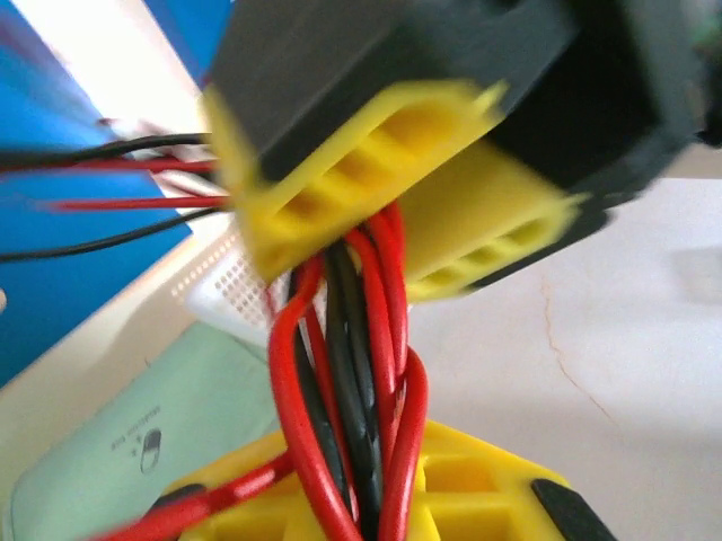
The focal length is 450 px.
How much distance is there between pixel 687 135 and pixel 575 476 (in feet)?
1.016

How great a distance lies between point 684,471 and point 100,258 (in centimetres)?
62.0

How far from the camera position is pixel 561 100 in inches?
3.32

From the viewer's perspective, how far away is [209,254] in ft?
2.128

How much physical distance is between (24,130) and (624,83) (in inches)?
23.28

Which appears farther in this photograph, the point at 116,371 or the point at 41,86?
the point at 116,371

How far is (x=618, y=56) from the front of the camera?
0.066 metres

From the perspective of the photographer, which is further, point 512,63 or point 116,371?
point 116,371

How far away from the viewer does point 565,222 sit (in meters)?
0.094

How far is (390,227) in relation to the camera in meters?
0.080

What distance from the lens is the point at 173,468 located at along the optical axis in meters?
0.365

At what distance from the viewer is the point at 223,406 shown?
1.286ft

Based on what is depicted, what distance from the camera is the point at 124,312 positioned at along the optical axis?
0.583 metres

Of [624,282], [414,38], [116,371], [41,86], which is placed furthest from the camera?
[116,371]

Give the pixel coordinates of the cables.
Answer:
[361, 383]

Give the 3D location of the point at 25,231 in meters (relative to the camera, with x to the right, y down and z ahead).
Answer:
(-0.380, -0.043, 0.496)

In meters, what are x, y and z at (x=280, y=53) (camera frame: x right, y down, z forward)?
(-0.013, -0.034, 0.069)

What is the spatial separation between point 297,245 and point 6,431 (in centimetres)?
62.7
